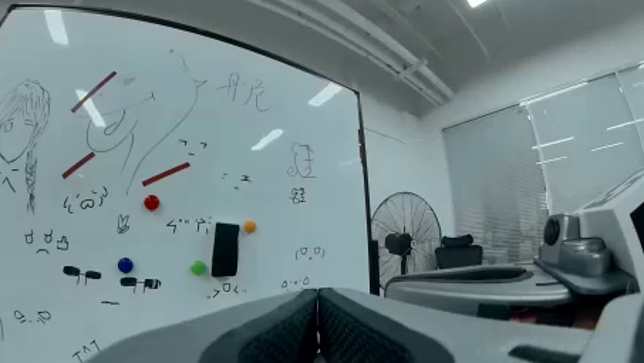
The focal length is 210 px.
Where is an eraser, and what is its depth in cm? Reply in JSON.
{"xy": [225, 248], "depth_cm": 42.4}
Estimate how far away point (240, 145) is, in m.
0.51
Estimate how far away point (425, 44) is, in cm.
218.9
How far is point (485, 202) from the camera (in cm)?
213.5
